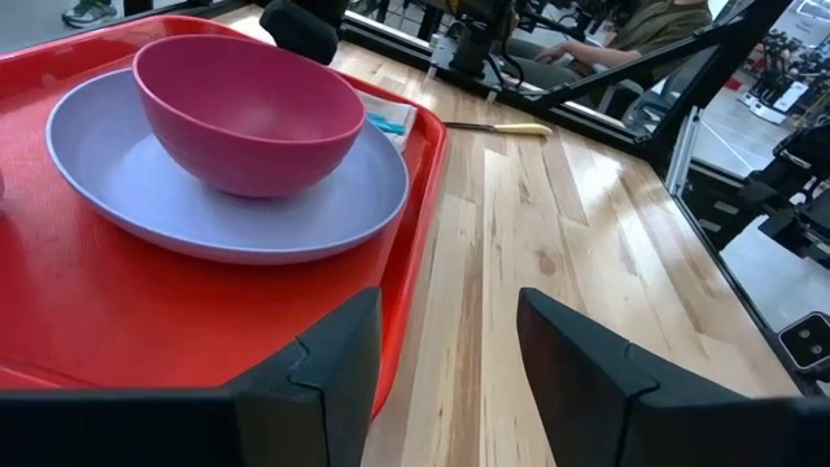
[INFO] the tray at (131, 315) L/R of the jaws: left
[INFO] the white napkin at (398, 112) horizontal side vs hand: left
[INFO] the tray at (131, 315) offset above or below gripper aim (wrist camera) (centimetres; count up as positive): -6
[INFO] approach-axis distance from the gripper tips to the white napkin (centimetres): 43
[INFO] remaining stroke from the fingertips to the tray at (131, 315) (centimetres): 10
